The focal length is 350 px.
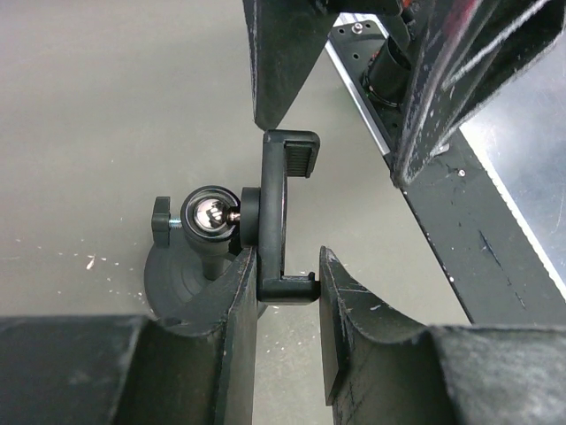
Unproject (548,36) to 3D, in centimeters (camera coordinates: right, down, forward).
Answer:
(9.5, -6.4, 12.5)

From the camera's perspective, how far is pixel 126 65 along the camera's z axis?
359mm

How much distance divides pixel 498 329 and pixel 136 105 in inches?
14.86

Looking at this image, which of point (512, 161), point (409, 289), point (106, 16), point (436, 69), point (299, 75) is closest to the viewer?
point (436, 69)

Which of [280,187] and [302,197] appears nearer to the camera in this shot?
[280,187]

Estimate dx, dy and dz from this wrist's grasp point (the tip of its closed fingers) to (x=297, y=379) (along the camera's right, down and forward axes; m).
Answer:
(0.008, 0.125, 0.148)

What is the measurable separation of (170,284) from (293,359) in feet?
0.408

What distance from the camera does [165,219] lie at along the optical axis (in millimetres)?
151

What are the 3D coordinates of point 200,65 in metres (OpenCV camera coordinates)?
(-0.096, -0.163, 0.378)

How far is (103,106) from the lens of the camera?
0.339 metres

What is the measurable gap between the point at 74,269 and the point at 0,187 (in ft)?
0.325

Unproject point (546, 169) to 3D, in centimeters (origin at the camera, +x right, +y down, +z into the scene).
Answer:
(32.8, -5.5, 43.3)

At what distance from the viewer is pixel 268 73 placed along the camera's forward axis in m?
0.168

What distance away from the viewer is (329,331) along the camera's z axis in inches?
3.61

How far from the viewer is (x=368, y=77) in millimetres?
398

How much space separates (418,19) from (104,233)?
329 mm

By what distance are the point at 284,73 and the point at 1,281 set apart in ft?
0.913

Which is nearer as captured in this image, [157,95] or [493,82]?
[493,82]

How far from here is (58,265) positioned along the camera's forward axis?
0.939 feet

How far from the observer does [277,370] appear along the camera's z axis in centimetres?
29.6

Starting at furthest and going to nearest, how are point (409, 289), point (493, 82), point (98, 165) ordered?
1. point (409, 289)
2. point (98, 165)
3. point (493, 82)

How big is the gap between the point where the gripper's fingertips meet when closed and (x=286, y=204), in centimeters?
2.3

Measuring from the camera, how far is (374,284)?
1.115 ft

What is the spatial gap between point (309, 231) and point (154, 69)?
0.777 ft

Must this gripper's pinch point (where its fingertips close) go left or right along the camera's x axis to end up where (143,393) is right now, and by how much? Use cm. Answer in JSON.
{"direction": "left", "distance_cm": 1.7}

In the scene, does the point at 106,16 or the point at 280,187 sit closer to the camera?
the point at 280,187

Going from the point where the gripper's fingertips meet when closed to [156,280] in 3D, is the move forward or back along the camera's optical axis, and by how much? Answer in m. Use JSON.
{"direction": "forward", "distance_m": 0.140}
